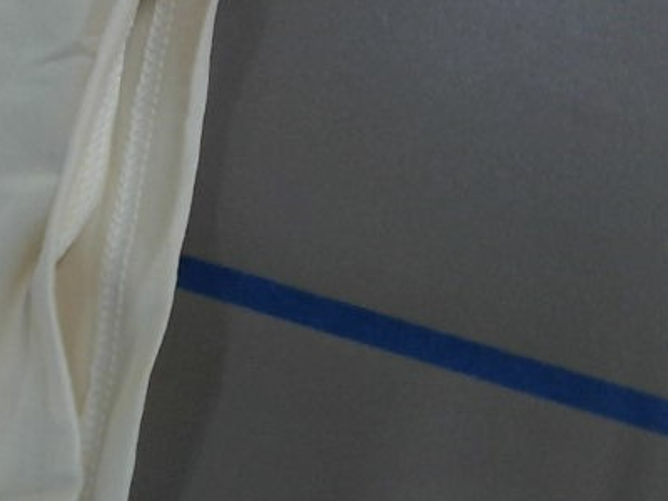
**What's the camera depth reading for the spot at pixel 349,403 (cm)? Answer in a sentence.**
From the viewpoint of this photo, the spot at pixel 349,403 is 22.4 centimetres away.

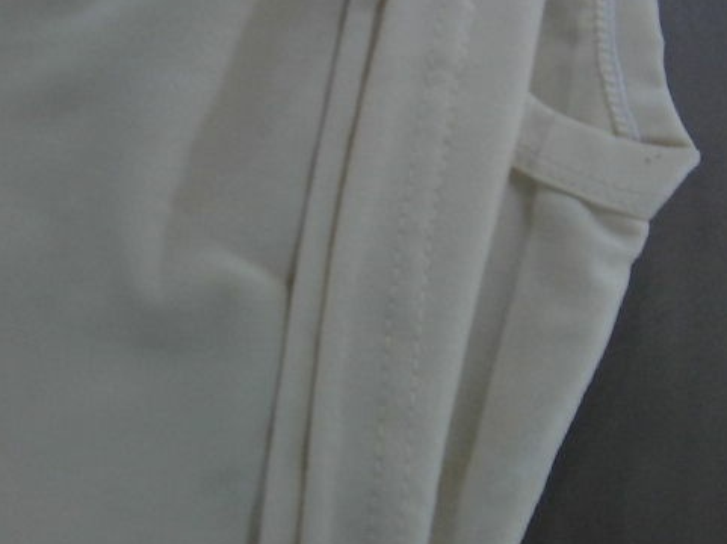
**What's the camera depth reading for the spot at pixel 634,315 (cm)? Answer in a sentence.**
From the viewpoint of this photo, the spot at pixel 634,315 is 16.3 centimetres away.

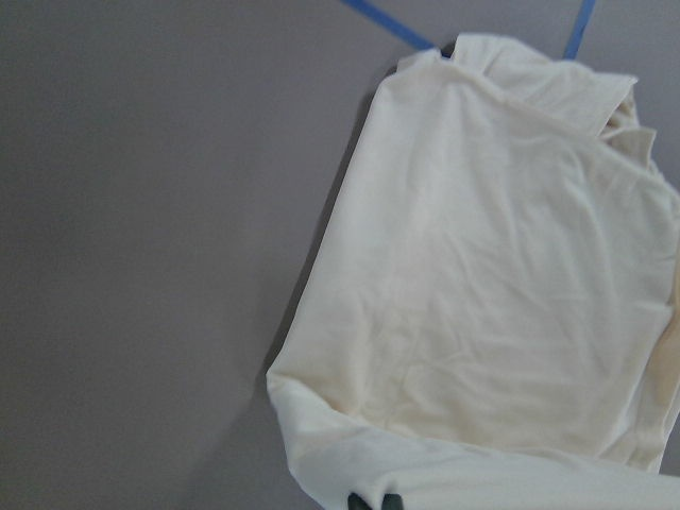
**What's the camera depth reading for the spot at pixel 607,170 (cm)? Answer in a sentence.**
From the viewpoint of this photo, the spot at pixel 607,170 is 36.7 centimetres away.

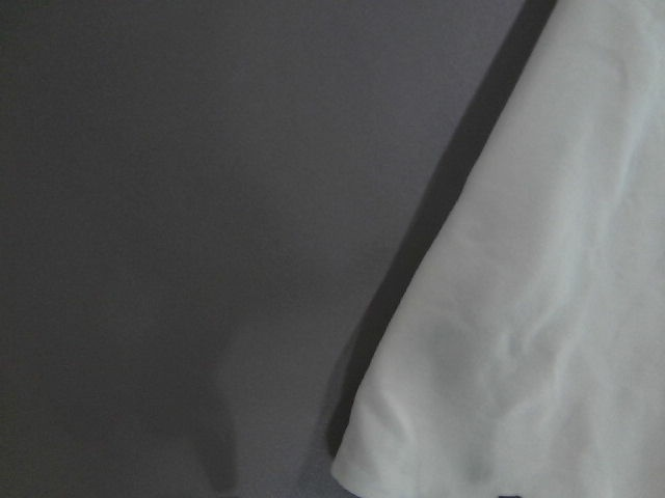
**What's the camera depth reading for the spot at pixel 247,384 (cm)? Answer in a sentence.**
From the viewpoint of this photo, the spot at pixel 247,384 is 15.8 centimetres away.

